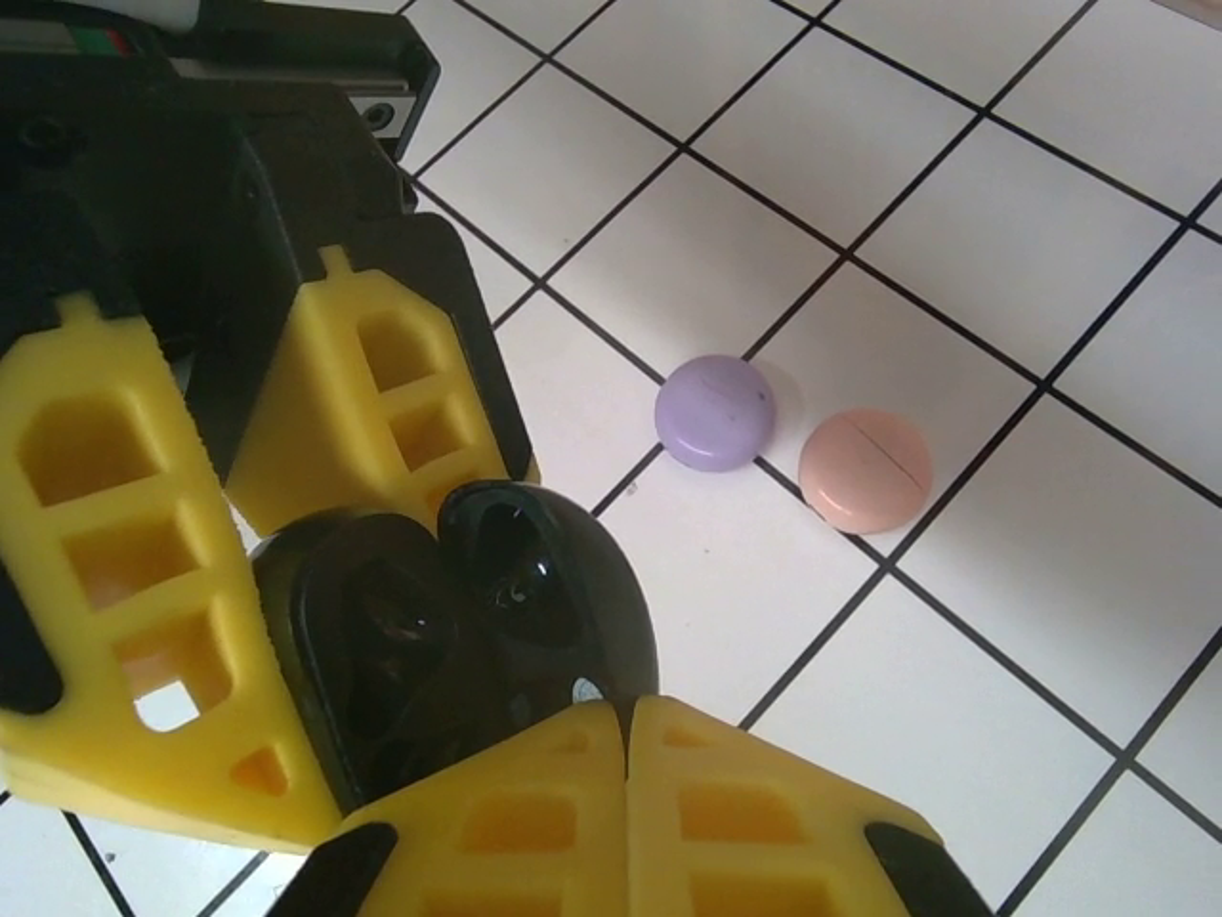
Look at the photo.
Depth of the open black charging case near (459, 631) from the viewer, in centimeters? 9.2 cm
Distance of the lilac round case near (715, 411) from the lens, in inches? 11.8 in
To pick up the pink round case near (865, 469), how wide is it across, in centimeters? 4.9 cm
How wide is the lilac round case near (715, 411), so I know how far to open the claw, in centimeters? 4.8 cm
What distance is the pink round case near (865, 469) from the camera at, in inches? 11.2 in
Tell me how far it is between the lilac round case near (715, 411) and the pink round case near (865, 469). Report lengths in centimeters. 6.2 cm
